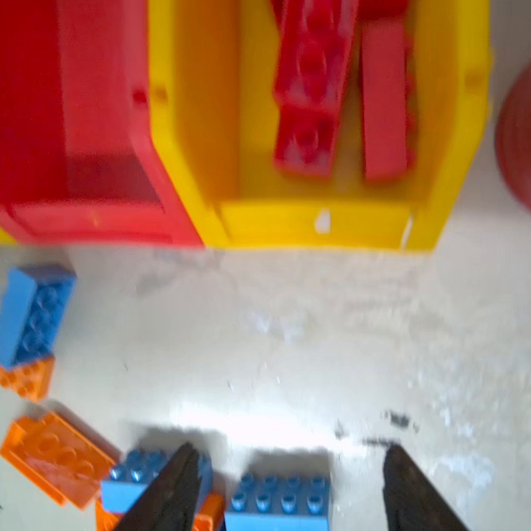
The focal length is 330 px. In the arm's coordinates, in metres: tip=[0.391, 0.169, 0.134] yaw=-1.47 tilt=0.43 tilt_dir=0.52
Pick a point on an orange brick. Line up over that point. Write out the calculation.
Orange brick: at (46, 450)
Spot straight below the gripper: (321, 354)
Gap right in the image ≈ -0.194 m
Gap up in the image ≈ -0.069 m
Image right, in the arm's axes = (cos(yaw), sin(yaw)) = (cos(-1.47), sin(-1.47)) = (0.101, -0.995)
Image up, in the arm's axes = (-sin(yaw), cos(yaw)) = (0.995, 0.101)
Move = gap right * image right + gap up * image up = -0.194 * (0.101, -0.995) + (-0.069) * (0.995, 0.101) = (-0.088, 0.186) m
New position = tip + move = (0.391, 0.169) + (-0.088, 0.186) = (0.303, 0.355) m
Distance to move = sqrt((-0.088)^2 + 0.186^2) = 0.206 m
Lined up before the move (within 0.02 m)? 0.206 >= 0.02, so no
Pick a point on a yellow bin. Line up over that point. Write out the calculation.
Yellow bin: at (214, 41)
Spot straight below the gripper: (321, 354)
Gap right in the image ≈ -0.048 m
Gap up in the image ≈ 0.155 m
Image right, in the arm's axes = (cos(yaw), sin(yaw)) = (cos(-1.47), sin(-1.47)) = (0.101, -0.995)
Image up, in the arm's axes = (-sin(yaw), cos(yaw)) = (0.995, 0.101)
Move = gap right * image right + gap up * image up = -0.048 * (0.101, -0.995) + 0.155 * (0.995, 0.101) = (0.149, 0.063) m
New position = tip + move = (0.391, 0.169) + (0.149, 0.063) = (0.540, 0.232) m
Distance to move = sqrt(0.149^2 + 0.063^2) = 0.162 m
Lined up before the move (within 0.02 m)? 0.162 >= 0.02, so no
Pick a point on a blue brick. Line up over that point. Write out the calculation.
Blue brick: at (33, 303)
Spot straight below the gripper: (321, 354)
Gap right in the image ≈ -0.186 m
Gap up in the image ≈ 0.031 m
Image right, in the arm's axes = (cos(yaw), sin(yaw)) = (cos(-1.47), sin(-1.47)) = (0.101, -0.995)
Image up, in the arm's axes = (-sin(yaw), cos(yaw)) = (0.995, 0.101)
Move = gap right * image right + gap up * image up = -0.186 * (0.101, -0.995) + 0.031 * (0.995, 0.101) = (0.012, 0.188) m
New position = tip + move = (0.391, 0.169) + (0.012, 0.188) = (0.403, 0.357) m
Distance to move = sqrt(0.012^2 + 0.188^2) = 0.188 m
Lined up before the move (within 0.02 m)? 0.188 >= 0.02, so no
